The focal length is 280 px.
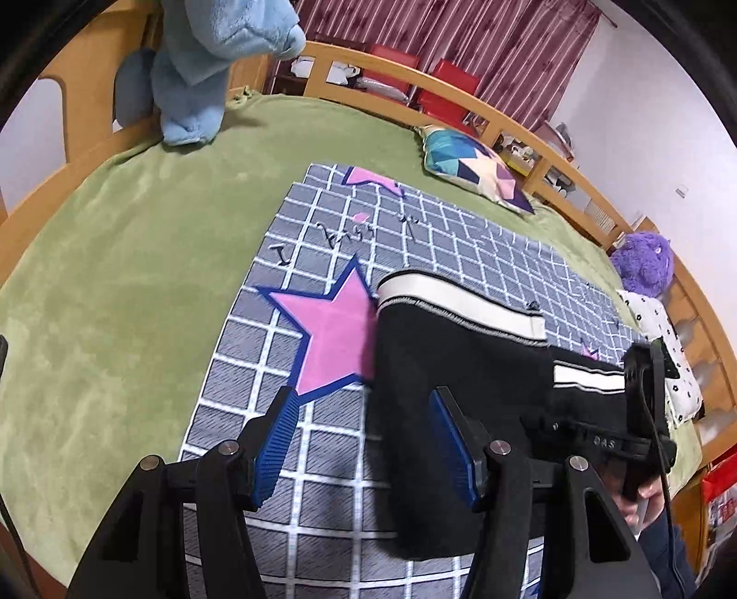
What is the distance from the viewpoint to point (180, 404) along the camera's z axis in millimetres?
168

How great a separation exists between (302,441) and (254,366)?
69 millimetres

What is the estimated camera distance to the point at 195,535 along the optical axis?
0.11m

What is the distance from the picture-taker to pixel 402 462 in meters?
0.17

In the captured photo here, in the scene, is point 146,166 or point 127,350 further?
point 146,166

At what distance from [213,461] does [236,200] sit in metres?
0.36

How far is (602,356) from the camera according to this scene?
437 mm

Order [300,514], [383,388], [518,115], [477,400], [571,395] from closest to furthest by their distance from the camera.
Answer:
[300,514], [383,388], [477,400], [571,395], [518,115]

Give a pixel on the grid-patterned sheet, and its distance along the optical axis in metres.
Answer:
(323, 461), 0.180 metres

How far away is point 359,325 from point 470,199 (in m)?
0.55

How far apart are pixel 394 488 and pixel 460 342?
140 mm

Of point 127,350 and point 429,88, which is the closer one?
point 127,350

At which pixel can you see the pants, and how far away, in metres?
[452, 369], 0.236 metres

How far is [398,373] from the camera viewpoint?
8.33 inches

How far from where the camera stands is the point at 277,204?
13.82 inches

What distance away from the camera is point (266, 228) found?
0.31 meters

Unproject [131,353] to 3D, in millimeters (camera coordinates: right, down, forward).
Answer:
(-189, 27, 171)

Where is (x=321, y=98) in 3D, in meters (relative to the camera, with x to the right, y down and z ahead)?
(-0.151, -0.780, 0.763)

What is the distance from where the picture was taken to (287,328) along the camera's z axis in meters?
0.24
